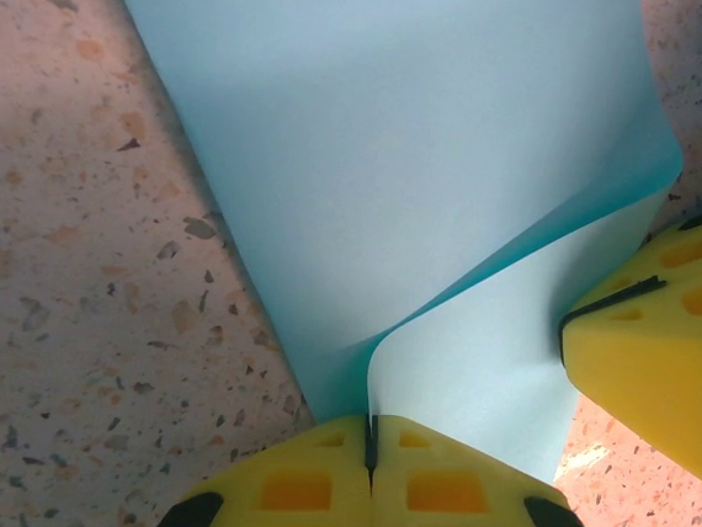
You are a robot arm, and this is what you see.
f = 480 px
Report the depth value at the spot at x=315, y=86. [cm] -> 8.0 cm
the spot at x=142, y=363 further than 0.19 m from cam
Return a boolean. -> False
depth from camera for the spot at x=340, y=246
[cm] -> 8.7 cm
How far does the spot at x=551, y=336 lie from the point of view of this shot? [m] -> 0.105 m
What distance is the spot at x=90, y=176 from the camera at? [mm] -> 73 mm
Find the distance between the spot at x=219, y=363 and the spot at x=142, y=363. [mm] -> 12 mm
